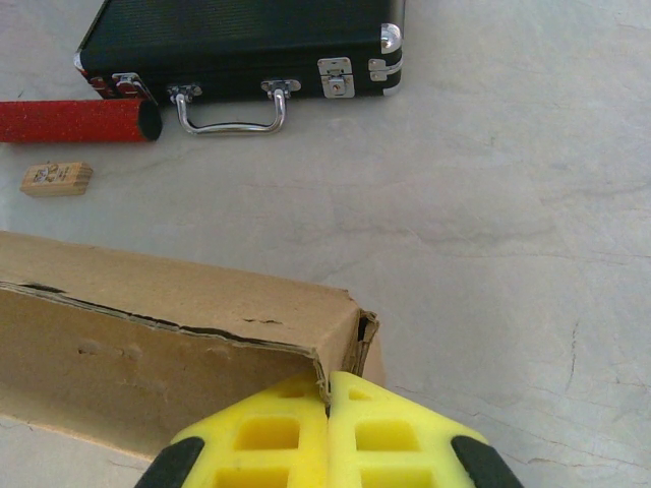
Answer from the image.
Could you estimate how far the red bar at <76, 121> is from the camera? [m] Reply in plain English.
I'd estimate 0.368 m.
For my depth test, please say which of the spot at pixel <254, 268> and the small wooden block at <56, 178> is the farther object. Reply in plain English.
The small wooden block at <56, 178> is more distant.
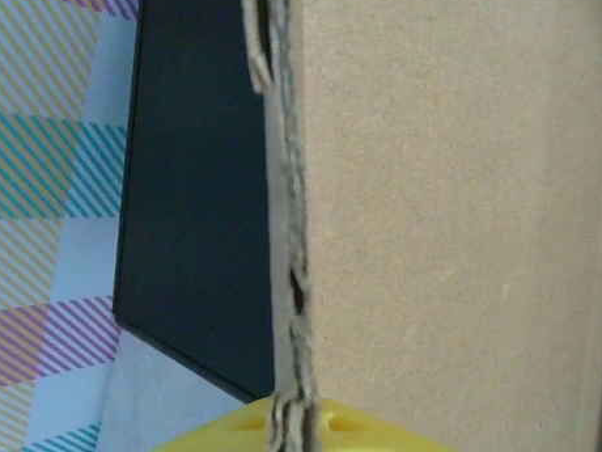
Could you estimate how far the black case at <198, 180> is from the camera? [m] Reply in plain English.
I'd estimate 0.348 m.
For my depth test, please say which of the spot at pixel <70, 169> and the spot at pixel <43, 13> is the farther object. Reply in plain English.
The spot at pixel <70, 169> is more distant.
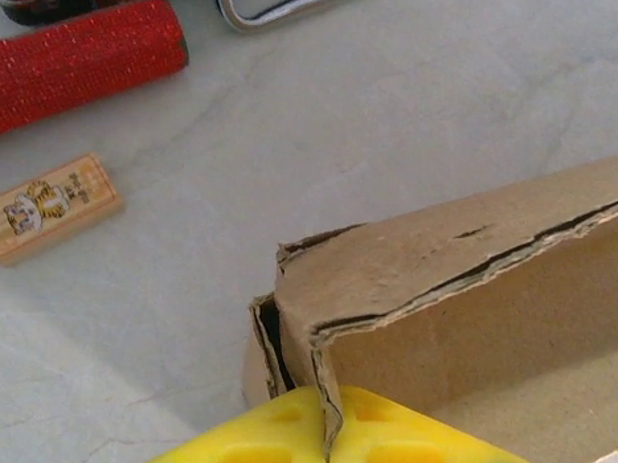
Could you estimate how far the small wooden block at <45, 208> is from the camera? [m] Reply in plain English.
I'd estimate 0.239 m.
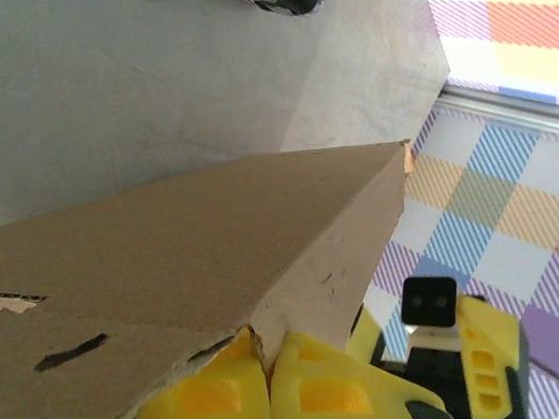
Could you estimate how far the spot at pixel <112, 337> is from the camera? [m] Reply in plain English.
I'd estimate 0.077 m.
